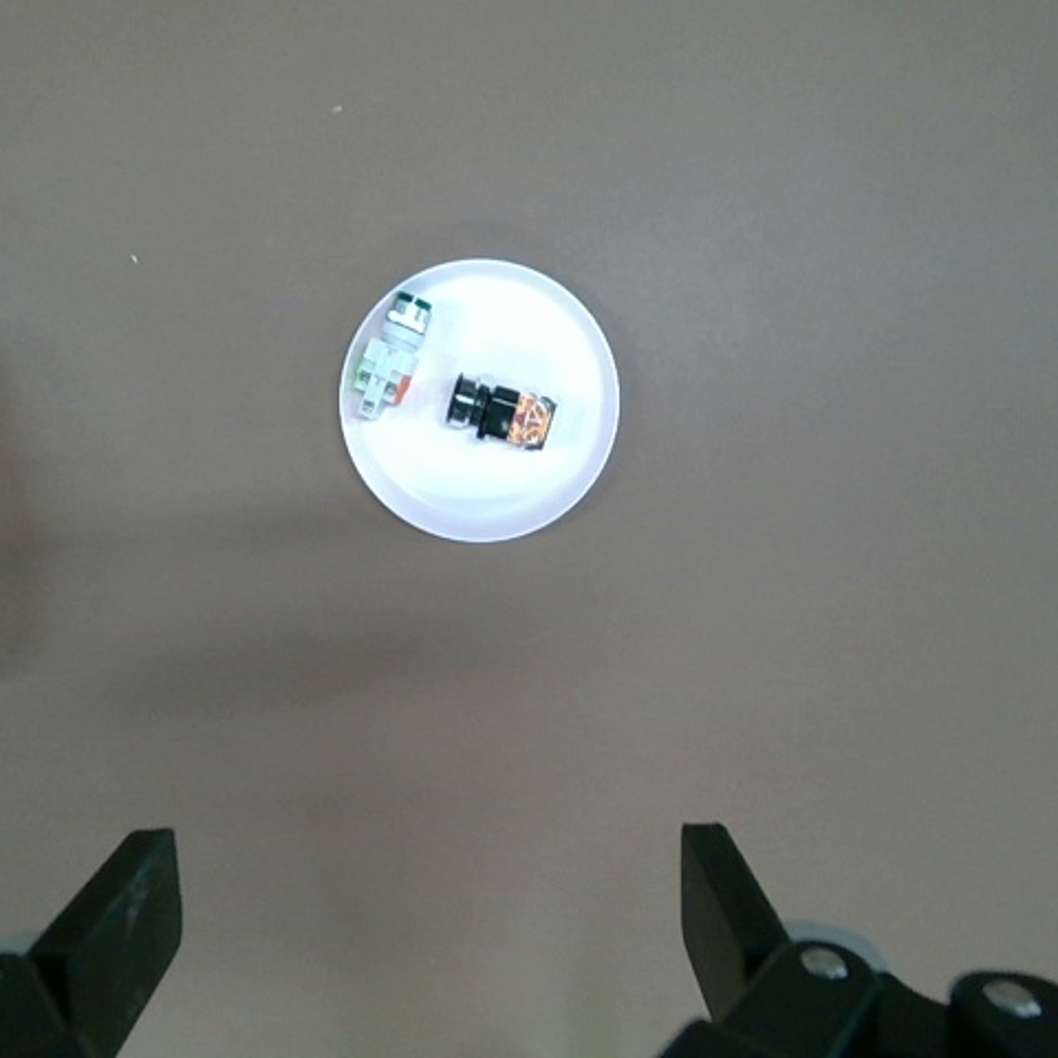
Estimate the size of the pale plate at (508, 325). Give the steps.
Real size ≈ 18.6 cm
Edge pixels: (479, 261), (479, 541)
Size in pixels = 541 - 261 = 280 px
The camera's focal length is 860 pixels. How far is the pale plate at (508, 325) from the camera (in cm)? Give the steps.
Distance = focal length · real size / size in pixels = 860 · 18.6 / 280 = 57.1 cm
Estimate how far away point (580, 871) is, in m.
0.636
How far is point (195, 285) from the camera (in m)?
0.574
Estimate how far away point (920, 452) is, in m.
0.581
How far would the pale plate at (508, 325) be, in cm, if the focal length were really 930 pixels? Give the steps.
Distance = focal length · real size / size in pixels = 930 · 18.6 / 280 = 61.8 cm
